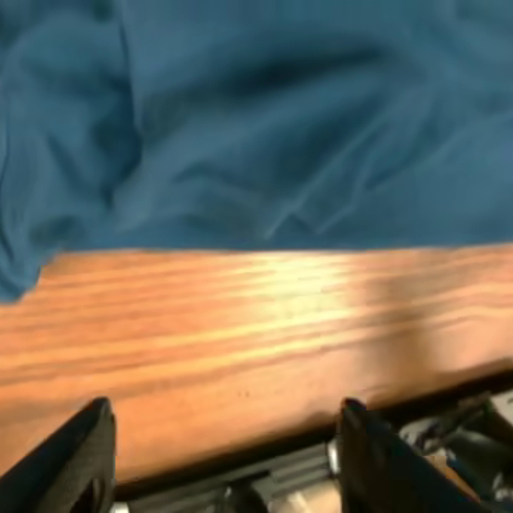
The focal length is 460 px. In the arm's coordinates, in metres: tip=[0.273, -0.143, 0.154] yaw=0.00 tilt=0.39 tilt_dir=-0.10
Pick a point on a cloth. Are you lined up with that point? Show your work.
Cloth: pixel (97, 123)
Going straight down, the gripper lands at: (108, 186)
Error right in the picture ≈ -0.001 m
Error up in the picture ≈ 0.028 m
Picture right, in the arm's axes = (cos(yaw), sin(yaw)) = (cos(0.00), sin(0.00)) = (1.000, 0.000)
Picture up, in the arm's axes = (-sin(yaw), cos(yaw)) = (0.000, 1.000)
Move = error right · picture right + error up · picture up = -0.001 · (1.000, 0.000) + 0.028 · (0.000, 1.000) = (-0.001, 0.028) m
Target = tip + move = (0.273, -0.143) + (-0.001, 0.028) = (0.272, -0.115) m
Length of the move = √((-0.001)² + 0.028²) = 0.028 m
Lined up (within 0.02 m)? 0.028 ≥ 0.02, so no
